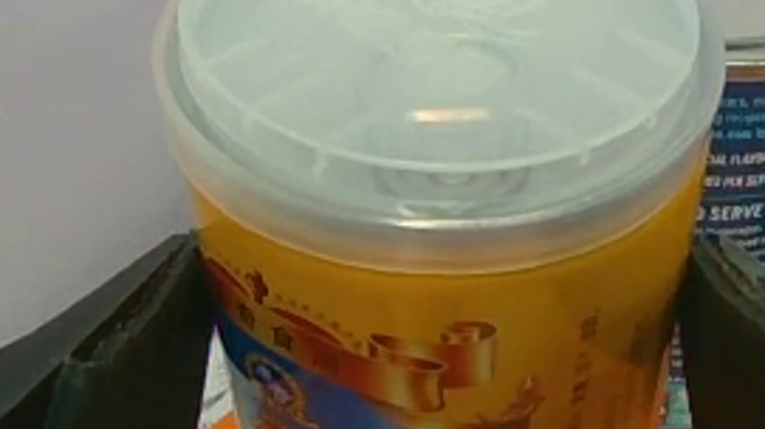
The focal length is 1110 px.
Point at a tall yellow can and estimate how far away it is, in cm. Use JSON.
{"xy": [438, 86], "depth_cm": 11.4}
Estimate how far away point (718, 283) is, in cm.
12.7
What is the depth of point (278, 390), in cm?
12.9
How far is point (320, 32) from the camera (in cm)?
12.0
